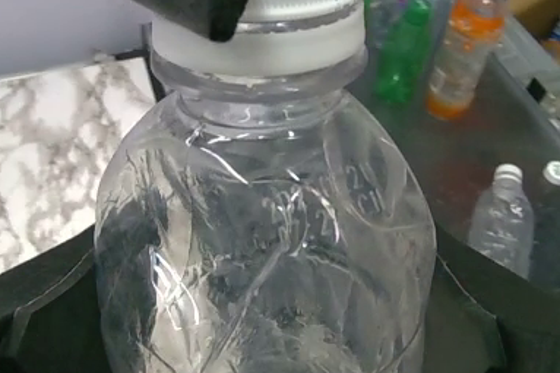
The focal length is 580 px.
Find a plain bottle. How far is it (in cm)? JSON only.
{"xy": [266, 250], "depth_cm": 8.3}
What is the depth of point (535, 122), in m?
0.824
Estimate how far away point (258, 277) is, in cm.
8.2
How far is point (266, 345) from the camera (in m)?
0.083
